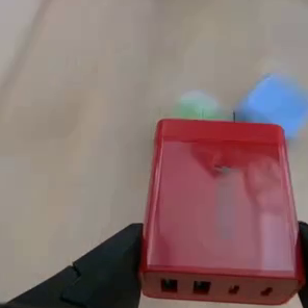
Q1. Find the true width of the red block @ x=220, y=210.
A1. 41 mm.

Q2. Please report the distance between the lens and the red block @ x=220, y=210.
A2. 92 mm.

